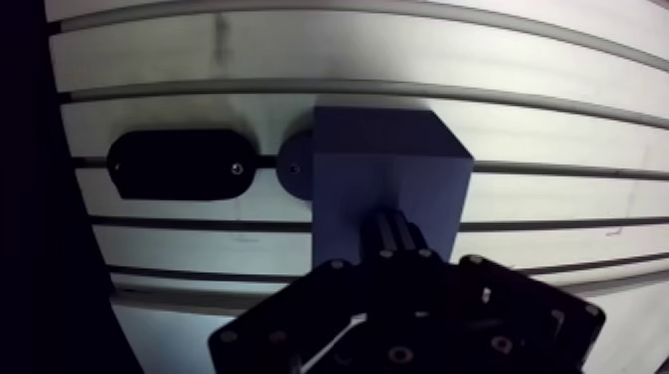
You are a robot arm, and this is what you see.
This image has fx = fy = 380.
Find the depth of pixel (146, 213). 26.0cm
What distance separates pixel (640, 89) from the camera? 21.2cm
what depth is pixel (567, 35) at 20.3cm
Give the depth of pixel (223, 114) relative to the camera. 22.7cm
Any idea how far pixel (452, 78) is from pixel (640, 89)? 17.0cm
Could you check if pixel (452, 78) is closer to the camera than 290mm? Yep
